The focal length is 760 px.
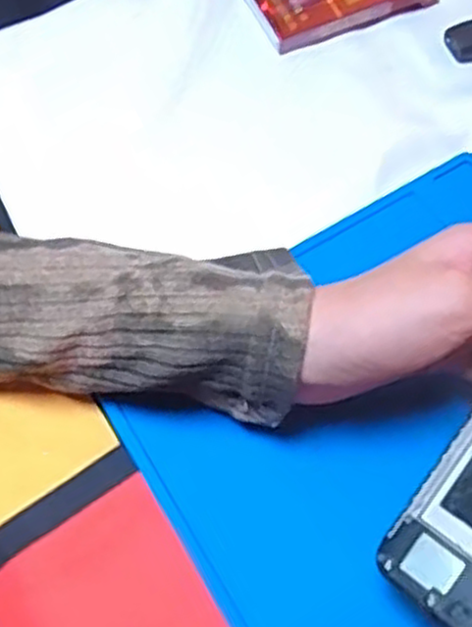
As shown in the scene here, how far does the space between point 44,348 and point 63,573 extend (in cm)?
9.5

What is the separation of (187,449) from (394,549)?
0.325ft

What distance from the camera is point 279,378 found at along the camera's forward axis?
0.899ft

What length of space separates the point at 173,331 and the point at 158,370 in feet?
0.062

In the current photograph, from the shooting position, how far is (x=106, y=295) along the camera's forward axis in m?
0.282

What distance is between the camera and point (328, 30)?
42.4 cm

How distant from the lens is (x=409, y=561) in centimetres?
26.8

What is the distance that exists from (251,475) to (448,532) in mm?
90

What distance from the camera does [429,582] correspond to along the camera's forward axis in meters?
0.263

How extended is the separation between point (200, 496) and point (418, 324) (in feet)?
0.418

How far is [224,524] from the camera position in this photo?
1.074ft

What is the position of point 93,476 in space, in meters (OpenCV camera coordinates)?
(-0.060, 0.068, 0.326)

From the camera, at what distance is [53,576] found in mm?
316

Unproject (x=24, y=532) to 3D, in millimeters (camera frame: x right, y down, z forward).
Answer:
(-86, 88, 316)

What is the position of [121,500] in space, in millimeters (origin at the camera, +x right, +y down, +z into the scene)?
(-48, 77, 323)

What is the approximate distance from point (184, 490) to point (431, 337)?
0.428 feet

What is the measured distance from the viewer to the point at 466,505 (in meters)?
0.272

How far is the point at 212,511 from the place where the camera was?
0.329m
